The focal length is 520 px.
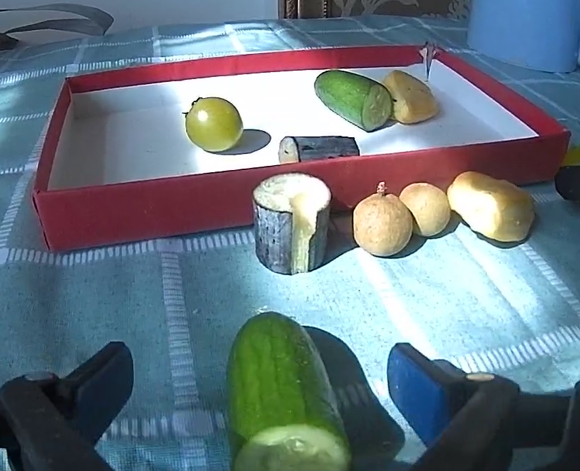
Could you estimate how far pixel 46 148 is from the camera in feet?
0.865

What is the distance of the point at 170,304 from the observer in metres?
0.214

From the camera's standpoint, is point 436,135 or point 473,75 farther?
point 473,75

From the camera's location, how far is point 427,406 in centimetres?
11.6

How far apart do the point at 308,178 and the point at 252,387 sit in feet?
0.407

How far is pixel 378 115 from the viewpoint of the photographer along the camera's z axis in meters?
0.355

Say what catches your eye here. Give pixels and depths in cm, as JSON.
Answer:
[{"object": "sugarcane stub", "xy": [292, 232], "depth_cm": 22.2}]

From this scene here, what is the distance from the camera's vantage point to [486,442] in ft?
0.247

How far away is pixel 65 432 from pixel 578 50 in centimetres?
66.8

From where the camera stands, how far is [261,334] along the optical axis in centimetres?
16.0

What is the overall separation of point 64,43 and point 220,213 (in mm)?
474

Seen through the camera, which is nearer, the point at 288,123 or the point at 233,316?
the point at 233,316

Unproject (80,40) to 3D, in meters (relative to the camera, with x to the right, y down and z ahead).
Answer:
(-0.264, -0.247, 0.590)

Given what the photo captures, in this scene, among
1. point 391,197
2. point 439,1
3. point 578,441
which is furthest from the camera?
point 439,1

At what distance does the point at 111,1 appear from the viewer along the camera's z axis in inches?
28.10

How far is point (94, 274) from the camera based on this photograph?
23.1cm

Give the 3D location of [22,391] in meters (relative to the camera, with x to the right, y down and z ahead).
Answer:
(-0.052, 0.031, 0.089)

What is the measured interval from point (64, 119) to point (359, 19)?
1.607ft
